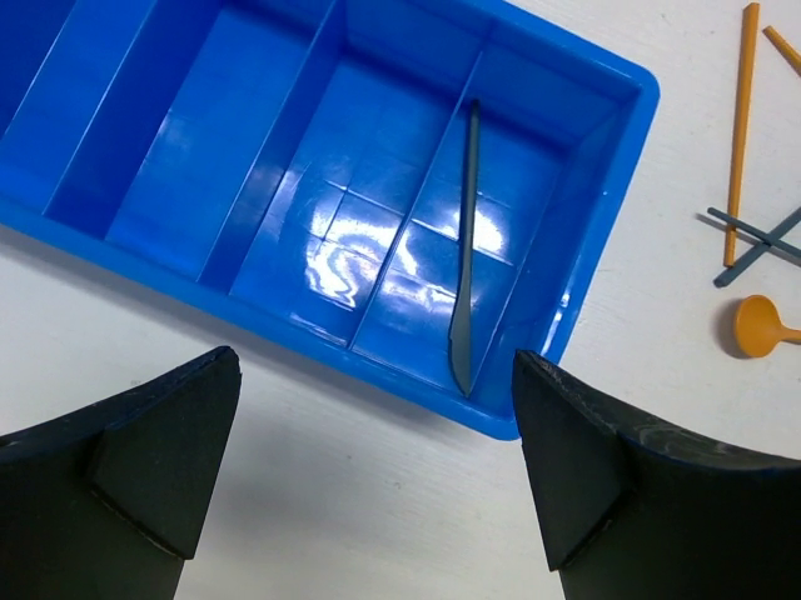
the orange spoon left or right of hand: right
distance from fingertips to the blue bin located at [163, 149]: 23.2cm
